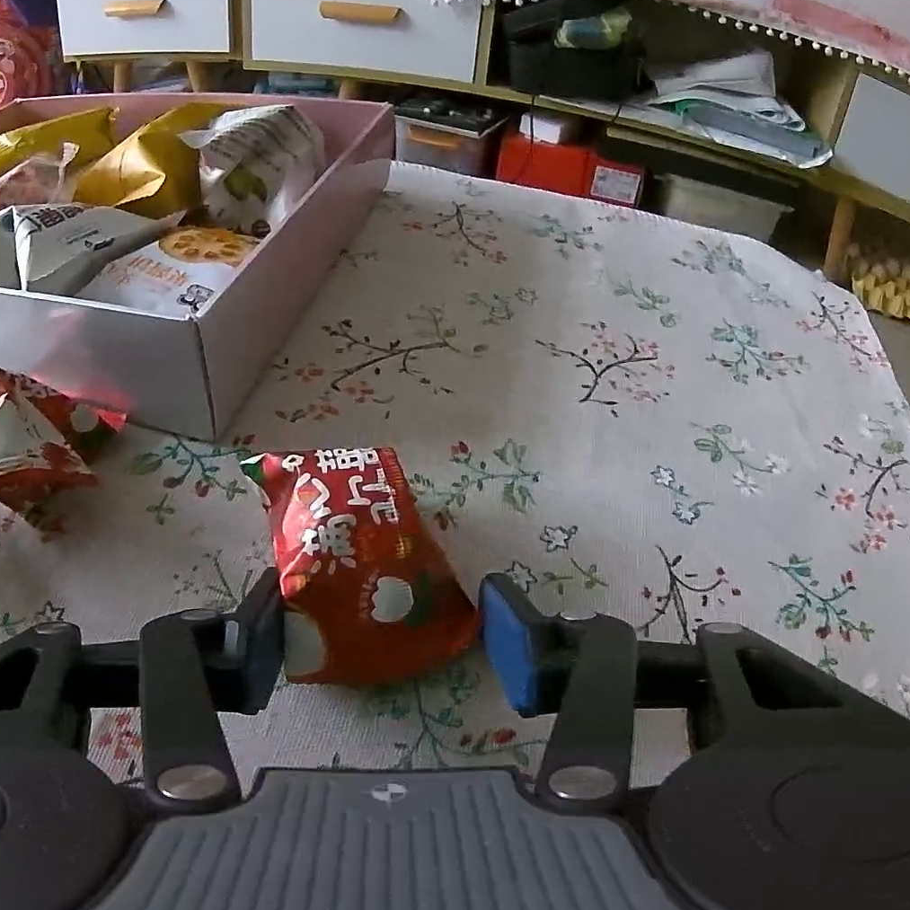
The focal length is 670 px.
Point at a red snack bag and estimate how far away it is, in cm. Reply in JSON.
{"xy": [376, 609], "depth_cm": 12.3}
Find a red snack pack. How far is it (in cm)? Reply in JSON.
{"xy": [22, 443], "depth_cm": 15.3}
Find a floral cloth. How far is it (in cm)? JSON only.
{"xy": [646, 419], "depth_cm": 22.3}
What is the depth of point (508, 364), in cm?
23.9
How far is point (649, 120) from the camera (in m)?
0.82
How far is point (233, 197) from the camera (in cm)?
24.4
